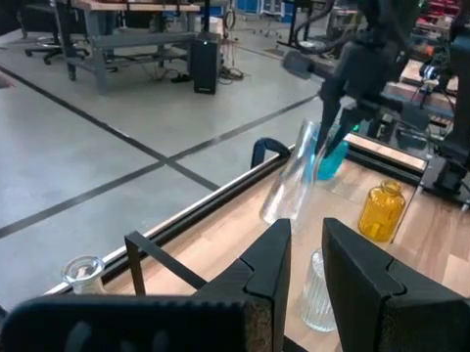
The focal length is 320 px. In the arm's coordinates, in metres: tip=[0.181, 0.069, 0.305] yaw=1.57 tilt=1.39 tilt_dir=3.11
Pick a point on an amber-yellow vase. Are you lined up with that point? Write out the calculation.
Amber-yellow vase: at (384, 206)
Where the gripper would land if lowered vertically: below the picture
Gap right in the picture ≈ 0.189 m
Gap up in the picture ≈ 0.335 m
Picture right, in the arm's axes = (cos(yaw), sin(yaw)) = (cos(1.57), sin(1.57)) = (0.001, 1.000)
Picture up, in the arm's axes = (-sin(yaw), cos(yaw)) = (-1.000, 0.001)
Move = gap right · picture right + gap up · picture up = 0.189 · (0.001, 1.000) + 0.335 · (-1.000, 0.001) = (-0.335, 0.189) m
New position = tip + move = (0.181, 0.069) + (-0.335, 0.189) = (-0.154, 0.258) m
Length of the move = √((-0.335)² + 0.189²) = 0.385 m
Lined up (within 0.02 m)? 0.385 ≥ 0.02, so no
